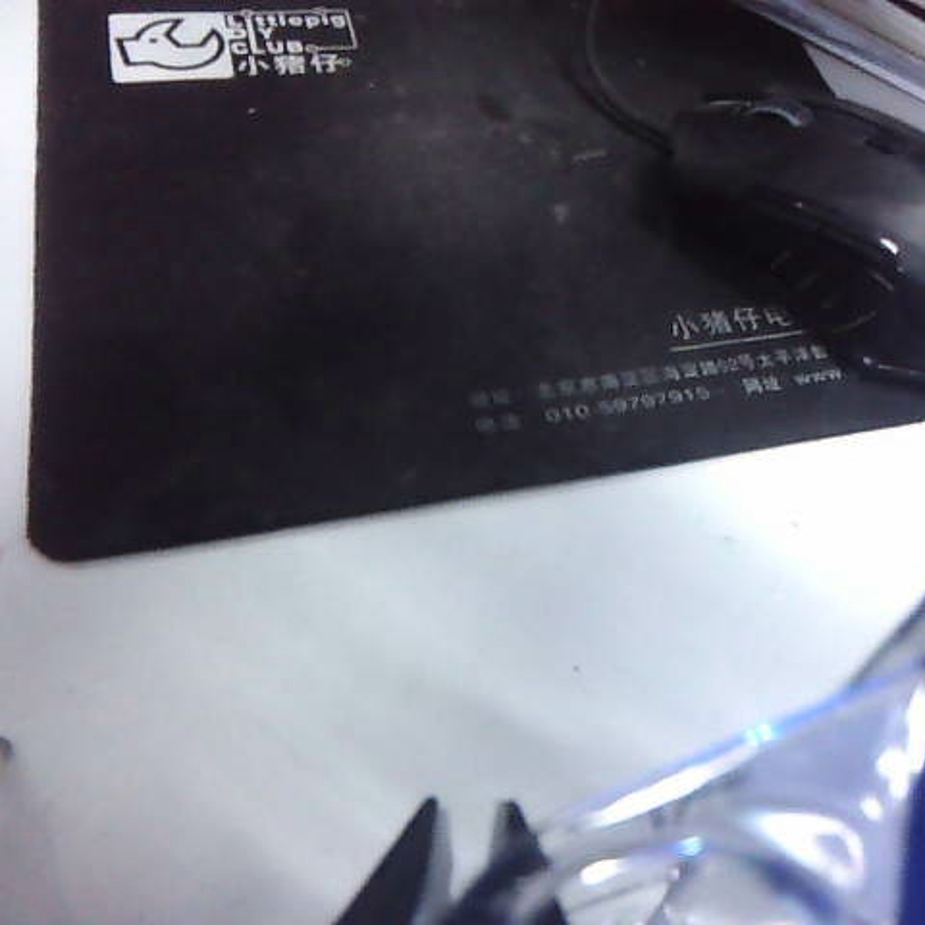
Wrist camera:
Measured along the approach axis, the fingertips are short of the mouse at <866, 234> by 0.16 meters.
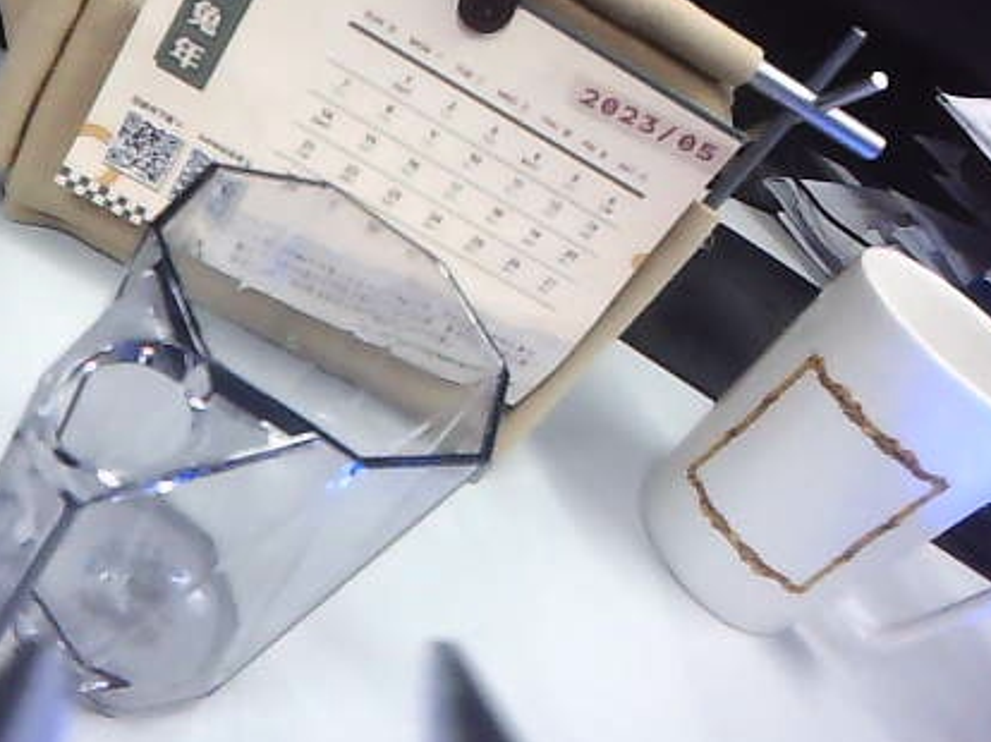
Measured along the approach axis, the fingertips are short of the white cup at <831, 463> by 0.20 meters.
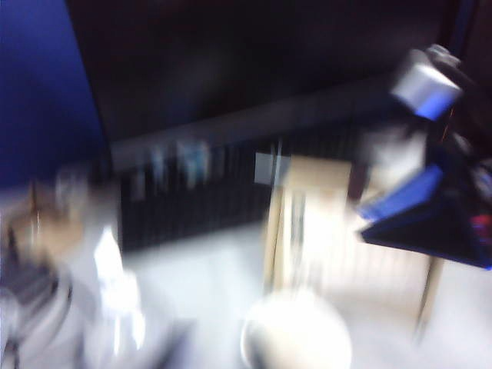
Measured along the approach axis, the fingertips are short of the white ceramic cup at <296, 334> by 0.21 meters.
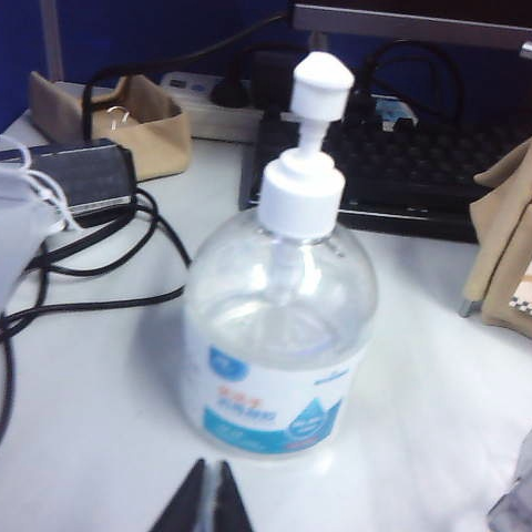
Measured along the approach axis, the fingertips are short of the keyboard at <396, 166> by 0.35 meters.
